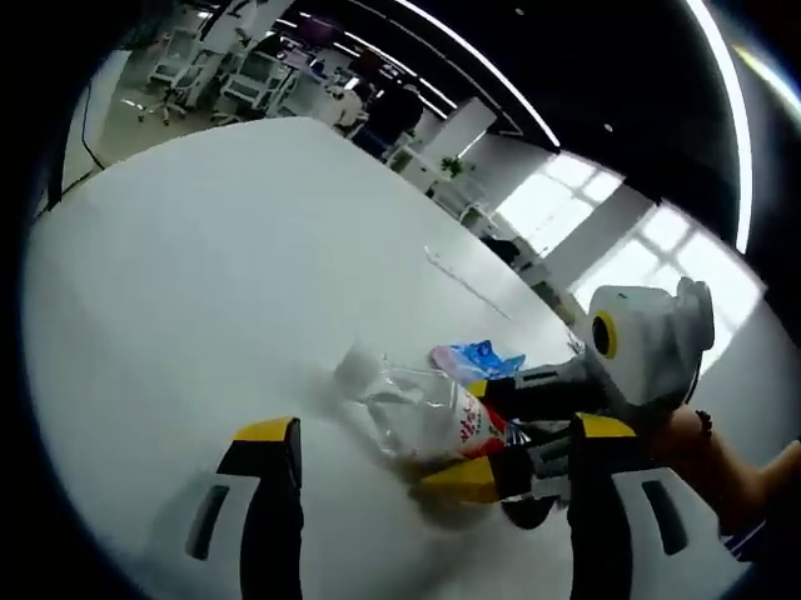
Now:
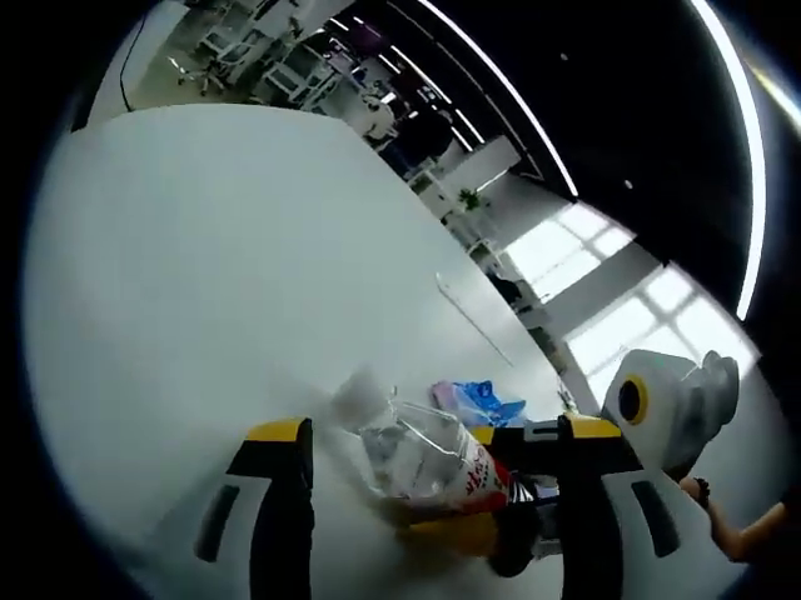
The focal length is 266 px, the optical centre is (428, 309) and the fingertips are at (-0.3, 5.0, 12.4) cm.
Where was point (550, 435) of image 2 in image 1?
[539, 381]
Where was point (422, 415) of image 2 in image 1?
[416, 377]
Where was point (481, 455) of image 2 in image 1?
[471, 405]
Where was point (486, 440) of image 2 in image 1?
[480, 393]
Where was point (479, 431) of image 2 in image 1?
[474, 385]
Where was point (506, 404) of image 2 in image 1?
[506, 360]
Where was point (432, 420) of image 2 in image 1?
[425, 380]
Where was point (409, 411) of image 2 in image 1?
[404, 375]
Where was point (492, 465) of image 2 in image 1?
[485, 414]
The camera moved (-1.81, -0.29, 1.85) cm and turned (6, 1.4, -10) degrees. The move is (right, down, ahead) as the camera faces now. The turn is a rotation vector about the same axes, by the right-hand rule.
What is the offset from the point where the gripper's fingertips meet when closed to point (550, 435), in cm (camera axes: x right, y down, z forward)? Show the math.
Same point in image 1: (539, 381)
Lens distortion: too large to triangulate
Depth by eye: about 15.4 cm
Right of the camera: about 8.4 cm
Down from the camera: about 8.7 cm
Offset = (right, down, depth) - fingertips = (8.4, 8.7, 15.4) - (-0.3, 5.0, 12.4) = (8.7, 3.7, 3.0) cm
Would the fingertips close on that exact spot? no
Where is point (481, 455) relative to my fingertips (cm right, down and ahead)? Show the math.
Same point in image 1: (471, 405)
Lens distortion: too large to triangulate
Depth by eye: about 13.0 cm
Right of the camera: about 3.0 cm
Down from the camera: about 8.2 cm
Offset = (right, down, depth) - fingertips = (3.0, 8.2, 13.0) - (-0.3, 5.0, 12.4) = (3.3, 3.2, 0.6) cm
Would the fingertips close on that exact spot? no
